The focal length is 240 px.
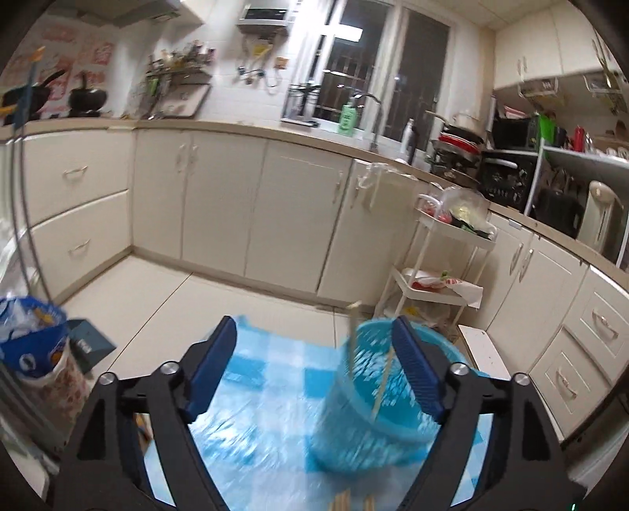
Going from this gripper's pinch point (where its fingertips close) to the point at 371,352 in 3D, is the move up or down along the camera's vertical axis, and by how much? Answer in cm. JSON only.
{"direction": "down", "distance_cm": 6.8}

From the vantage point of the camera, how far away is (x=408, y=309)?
1016 millimetres

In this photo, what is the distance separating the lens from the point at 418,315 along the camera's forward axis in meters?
1.006

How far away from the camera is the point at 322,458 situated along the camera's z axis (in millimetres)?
190

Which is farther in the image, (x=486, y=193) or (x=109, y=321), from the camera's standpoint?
(x=486, y=193)

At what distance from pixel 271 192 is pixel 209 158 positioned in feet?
1.107

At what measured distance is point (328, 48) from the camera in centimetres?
125.7

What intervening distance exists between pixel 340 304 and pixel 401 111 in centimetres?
136.3

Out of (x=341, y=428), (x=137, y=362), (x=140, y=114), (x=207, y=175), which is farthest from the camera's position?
(x=140, y=114)

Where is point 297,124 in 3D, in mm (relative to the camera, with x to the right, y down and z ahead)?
(-102, -846, 1404)

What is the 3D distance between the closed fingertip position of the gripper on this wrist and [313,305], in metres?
1.136

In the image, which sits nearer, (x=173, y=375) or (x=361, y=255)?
(x=173, y=375)

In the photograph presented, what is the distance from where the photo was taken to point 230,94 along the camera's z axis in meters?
1.295

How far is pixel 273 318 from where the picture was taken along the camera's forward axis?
1.077 metres

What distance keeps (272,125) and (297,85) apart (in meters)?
0.331

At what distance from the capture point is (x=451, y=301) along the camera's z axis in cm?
90.8

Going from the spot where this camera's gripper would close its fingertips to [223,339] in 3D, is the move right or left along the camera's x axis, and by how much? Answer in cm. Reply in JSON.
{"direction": "left", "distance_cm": 3.9}

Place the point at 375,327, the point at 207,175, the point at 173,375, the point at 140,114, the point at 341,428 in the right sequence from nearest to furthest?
the point at 173,375, the point at 341,428, the point at 375,327, the point at 207,175, the point at 140,114

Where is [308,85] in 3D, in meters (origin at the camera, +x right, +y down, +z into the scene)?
(-0.029, -1.153, 1.345)

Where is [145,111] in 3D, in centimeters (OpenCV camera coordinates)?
(-117.3, -100.8, 116.0)

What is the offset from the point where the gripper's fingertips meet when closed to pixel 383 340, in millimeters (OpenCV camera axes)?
(73, 53, 103)

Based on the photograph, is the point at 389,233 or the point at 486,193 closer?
the point at 389,233

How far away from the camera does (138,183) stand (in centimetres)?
100.8

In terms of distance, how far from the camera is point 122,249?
3.500 ft

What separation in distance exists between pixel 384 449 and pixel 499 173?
1.585 metres

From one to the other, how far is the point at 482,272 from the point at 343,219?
2.434 feet

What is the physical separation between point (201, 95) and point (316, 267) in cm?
136.7
